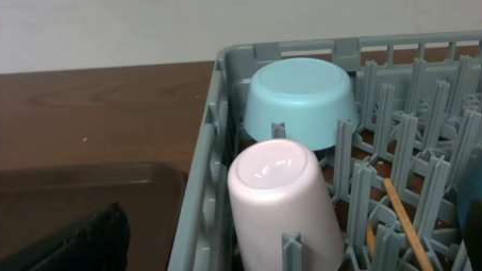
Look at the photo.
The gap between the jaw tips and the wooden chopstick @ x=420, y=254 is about 19.5 centimeters.
